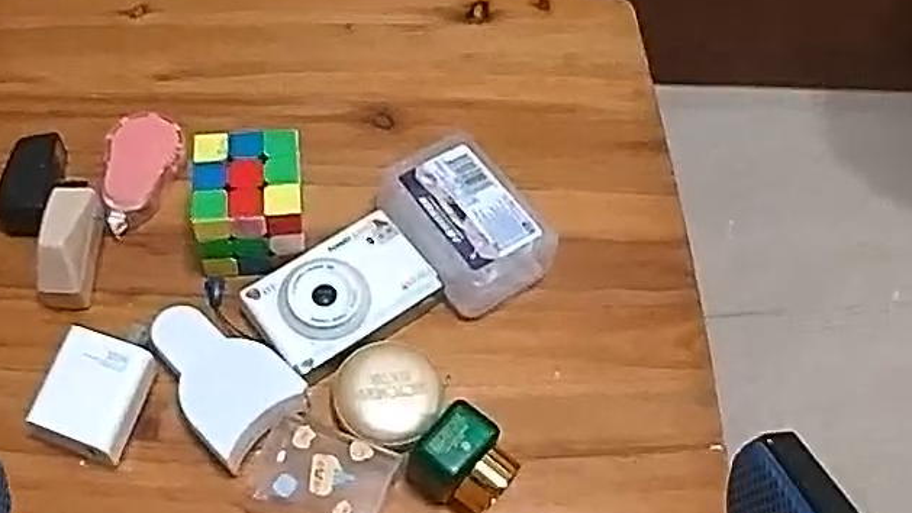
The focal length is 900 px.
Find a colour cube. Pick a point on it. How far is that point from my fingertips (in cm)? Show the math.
Where the fingertips would meet: pixel (379, 437), depth ≈ 12.9 cm
Colour cube: pixel (250, 170), depth ≈ 43.2 cm
Forward = object depth - fingertip depth = 43.2 - 12.9 = 30.3 cm
Right of the fingertips ≈ -6.0 cm
Down from the fingertips ≈ -4.6 cm
Straight-line distance = √(forward² + right² + down²) = √(30.3² + (-6.0)² + (-4.6)²) = 31.2 cm
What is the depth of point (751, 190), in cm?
128.3
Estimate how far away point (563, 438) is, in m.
0.408
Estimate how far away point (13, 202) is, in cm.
45.4
